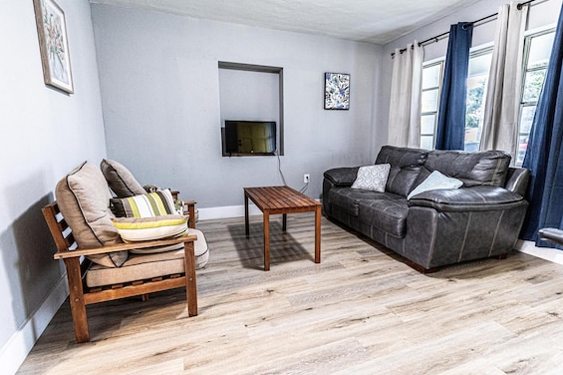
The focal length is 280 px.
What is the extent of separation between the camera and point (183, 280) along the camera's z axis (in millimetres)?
1684

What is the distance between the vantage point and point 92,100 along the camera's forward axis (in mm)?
2940

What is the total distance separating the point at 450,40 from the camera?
3056 mm

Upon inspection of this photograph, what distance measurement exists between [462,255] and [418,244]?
0.39m

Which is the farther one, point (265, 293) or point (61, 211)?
point (265, 293)

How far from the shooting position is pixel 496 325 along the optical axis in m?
1.57

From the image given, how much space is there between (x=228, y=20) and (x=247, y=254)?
9.27 feet

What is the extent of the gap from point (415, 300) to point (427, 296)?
0.38ft

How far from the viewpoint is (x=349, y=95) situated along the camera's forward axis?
13.8 ft

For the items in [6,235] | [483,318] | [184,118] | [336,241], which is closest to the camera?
[6,235]

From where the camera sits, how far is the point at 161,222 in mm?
1549

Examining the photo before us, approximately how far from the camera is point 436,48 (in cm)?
345

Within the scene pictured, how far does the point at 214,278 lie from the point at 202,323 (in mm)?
555

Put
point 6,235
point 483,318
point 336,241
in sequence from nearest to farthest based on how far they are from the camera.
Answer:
point 6,235 → point 483,318 → point 336,241

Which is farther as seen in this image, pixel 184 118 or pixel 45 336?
pixel 184 118

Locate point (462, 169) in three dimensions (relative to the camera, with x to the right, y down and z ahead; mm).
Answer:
(1767, -179, 2660)

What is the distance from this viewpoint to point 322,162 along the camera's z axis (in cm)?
428

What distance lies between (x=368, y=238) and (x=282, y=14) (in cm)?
274

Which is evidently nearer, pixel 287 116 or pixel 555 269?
pixel 555 269

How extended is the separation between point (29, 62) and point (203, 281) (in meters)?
1.76

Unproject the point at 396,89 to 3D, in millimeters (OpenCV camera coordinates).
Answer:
(1642, -1401, 3937)

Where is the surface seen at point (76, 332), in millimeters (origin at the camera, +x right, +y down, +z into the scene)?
(-1068, 757, 1531)

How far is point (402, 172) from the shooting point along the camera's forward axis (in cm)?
333
